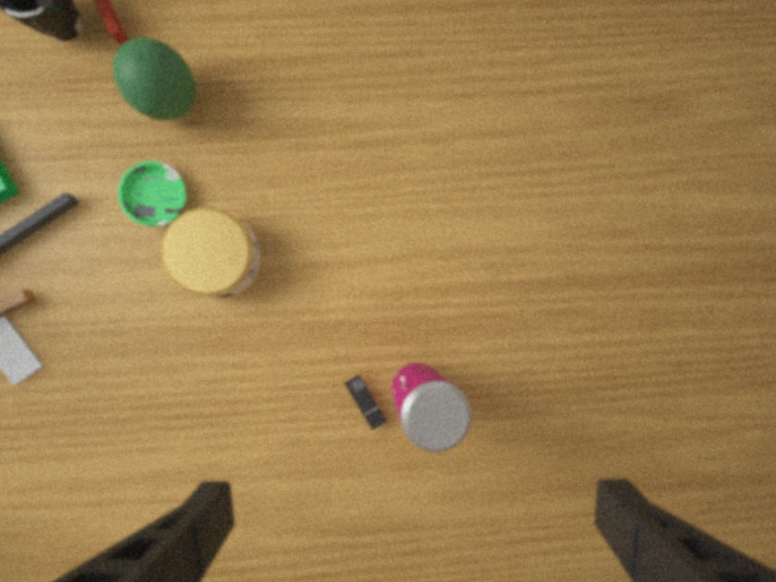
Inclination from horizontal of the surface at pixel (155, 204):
0°
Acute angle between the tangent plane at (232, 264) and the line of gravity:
90°
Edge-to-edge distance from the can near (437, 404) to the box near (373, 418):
1.8 cm
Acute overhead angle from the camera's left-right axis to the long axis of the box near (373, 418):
60°
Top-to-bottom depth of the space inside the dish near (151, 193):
0.8 cm
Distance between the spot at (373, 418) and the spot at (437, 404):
14.0 cm
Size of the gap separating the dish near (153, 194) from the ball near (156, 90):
3.8 cm
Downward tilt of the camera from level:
85°
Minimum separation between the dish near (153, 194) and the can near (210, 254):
1.1 cm
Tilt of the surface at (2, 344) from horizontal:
0°
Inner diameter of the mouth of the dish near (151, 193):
5.8 cm
